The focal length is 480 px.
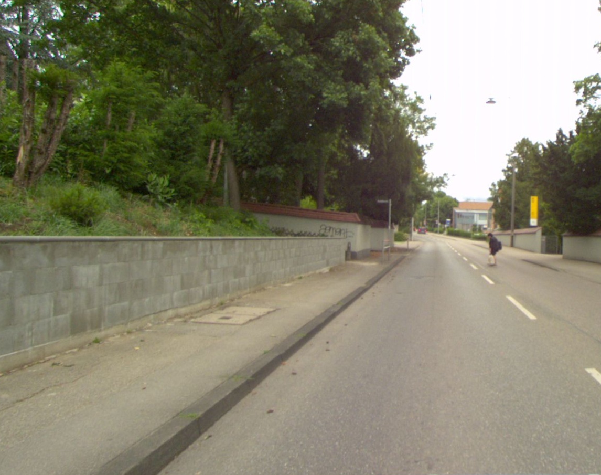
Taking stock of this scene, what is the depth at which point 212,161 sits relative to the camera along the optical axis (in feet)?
49.5

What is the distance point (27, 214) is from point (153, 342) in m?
2.90

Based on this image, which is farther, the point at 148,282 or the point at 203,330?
the point at 203,330

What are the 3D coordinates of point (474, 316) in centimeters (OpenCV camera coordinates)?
(342, 155, 880)

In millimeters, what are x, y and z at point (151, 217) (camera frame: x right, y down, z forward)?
(-3036, -454, 11990)

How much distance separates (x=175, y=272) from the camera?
26.2 feet

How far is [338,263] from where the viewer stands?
64.5 ft

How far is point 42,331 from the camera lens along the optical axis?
5.67 meters

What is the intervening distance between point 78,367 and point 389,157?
72.4 feet

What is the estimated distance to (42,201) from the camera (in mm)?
9576

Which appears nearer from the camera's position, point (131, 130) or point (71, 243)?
point (71, 243)

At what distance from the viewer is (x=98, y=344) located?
6457mm

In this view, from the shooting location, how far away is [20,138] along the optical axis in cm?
903

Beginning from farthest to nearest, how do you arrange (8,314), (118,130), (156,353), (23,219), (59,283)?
(118,130) > (23,219) > (156,353) > (59,283) > (8,314)

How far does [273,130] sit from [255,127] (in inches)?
67.8

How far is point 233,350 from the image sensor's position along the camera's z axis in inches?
259

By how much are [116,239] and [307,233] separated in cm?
1531

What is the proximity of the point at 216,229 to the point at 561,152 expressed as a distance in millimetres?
19088

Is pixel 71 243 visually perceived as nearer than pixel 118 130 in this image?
Yes

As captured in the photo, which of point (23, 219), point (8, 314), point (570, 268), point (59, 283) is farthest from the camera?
point (570, 268)

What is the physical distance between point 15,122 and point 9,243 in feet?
8.36

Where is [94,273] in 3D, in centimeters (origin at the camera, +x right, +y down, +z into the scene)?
(-218, 42, 634)

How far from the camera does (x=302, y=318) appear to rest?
8742mm
